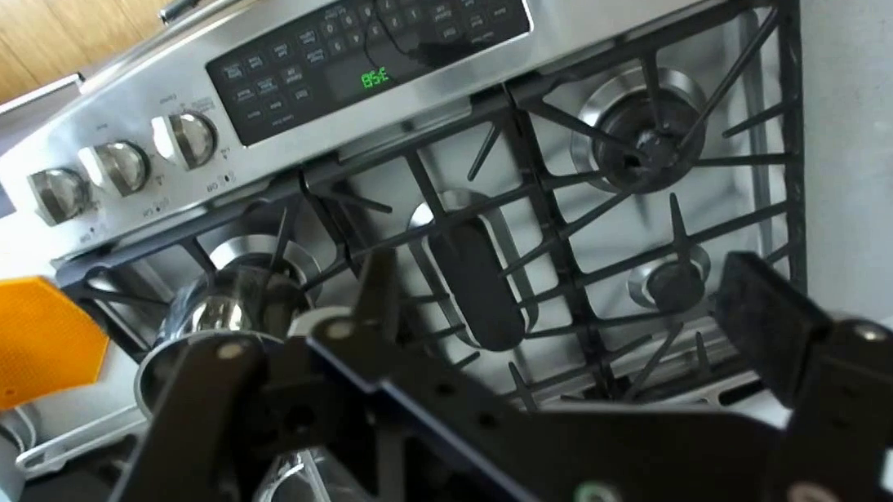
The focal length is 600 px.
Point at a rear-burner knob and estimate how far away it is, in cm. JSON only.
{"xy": [116, 166], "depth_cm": 54.3}
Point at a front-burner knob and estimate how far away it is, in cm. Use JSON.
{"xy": [184, 135], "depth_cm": 54.7}
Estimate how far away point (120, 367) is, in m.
0.69
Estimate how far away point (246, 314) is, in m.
0.57
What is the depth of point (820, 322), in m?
0.13
